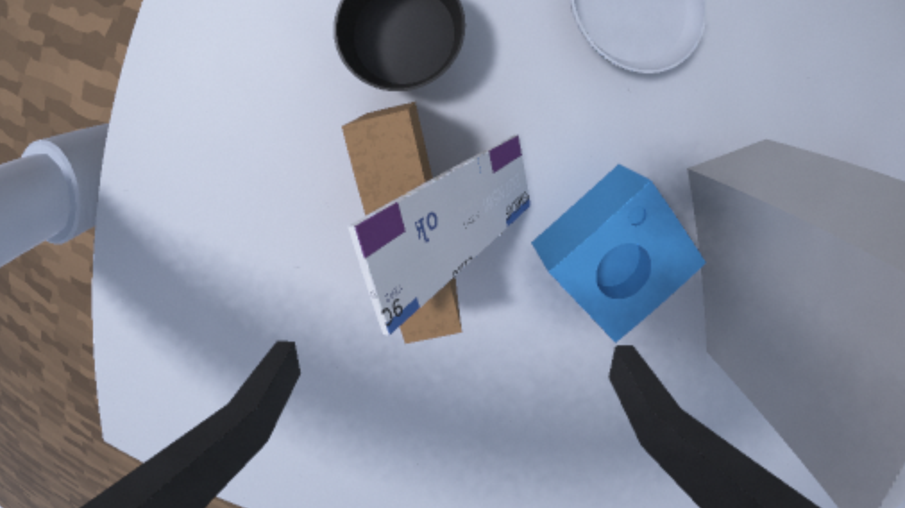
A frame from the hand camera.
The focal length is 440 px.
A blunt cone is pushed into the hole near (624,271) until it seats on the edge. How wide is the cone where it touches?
about 4 cm
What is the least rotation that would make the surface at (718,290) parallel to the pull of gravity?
about 0 deg
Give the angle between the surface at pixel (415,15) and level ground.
about 0 deg
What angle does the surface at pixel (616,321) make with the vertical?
about 90 deg
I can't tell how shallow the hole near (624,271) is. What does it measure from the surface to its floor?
about 2 cm
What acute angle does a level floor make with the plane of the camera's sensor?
about 22 deg
